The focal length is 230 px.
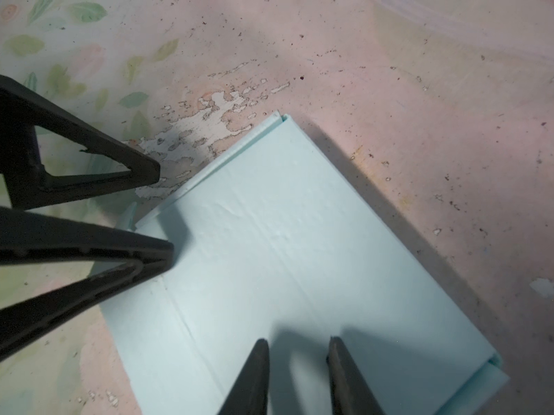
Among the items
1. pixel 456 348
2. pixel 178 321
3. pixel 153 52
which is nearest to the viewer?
pixel 456 348

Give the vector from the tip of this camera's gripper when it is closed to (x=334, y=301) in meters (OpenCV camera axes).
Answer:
(0.019, -0.015, 0.008)

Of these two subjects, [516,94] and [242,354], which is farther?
[516,94]

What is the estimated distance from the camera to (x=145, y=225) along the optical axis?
0.433ft

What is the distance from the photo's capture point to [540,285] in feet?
0.39

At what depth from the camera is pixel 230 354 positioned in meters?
0.10

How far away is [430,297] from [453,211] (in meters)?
0.08

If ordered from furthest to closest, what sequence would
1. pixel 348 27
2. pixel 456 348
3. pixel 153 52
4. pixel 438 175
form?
pixel 153 52 > pixel 348 27 > pixel 438 175 > pixel 456 348

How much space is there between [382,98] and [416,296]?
14.0cm

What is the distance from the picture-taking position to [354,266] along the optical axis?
0.10 metres

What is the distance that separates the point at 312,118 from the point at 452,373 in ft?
0.54

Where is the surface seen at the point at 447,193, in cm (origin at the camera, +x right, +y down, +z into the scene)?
(11.2, -0.8, 14.5)

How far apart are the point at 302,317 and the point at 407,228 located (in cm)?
9.1

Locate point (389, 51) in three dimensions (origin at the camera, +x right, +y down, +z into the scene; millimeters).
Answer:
(90, -117, 185)

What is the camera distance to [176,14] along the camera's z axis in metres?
0.24

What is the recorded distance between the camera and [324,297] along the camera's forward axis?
10.2 centimetres

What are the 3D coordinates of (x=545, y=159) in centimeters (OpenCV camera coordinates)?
(17.3, -2.9, 13.8)

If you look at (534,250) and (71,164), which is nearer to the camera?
(534,250)

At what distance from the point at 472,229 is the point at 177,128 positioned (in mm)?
226

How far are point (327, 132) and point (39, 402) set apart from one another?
0.26 metres

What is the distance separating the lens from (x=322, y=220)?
112mm

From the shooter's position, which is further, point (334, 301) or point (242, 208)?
point (242, 208)

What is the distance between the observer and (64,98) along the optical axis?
0.24 meters

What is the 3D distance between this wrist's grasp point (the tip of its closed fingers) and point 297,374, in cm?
1.1

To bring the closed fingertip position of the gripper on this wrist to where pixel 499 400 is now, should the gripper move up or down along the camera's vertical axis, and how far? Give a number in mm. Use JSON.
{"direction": "down", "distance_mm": 41}

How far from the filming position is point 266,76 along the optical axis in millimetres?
202

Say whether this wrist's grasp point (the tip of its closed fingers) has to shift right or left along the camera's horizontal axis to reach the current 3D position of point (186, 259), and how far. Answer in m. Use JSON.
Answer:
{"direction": "left", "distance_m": 0.051}
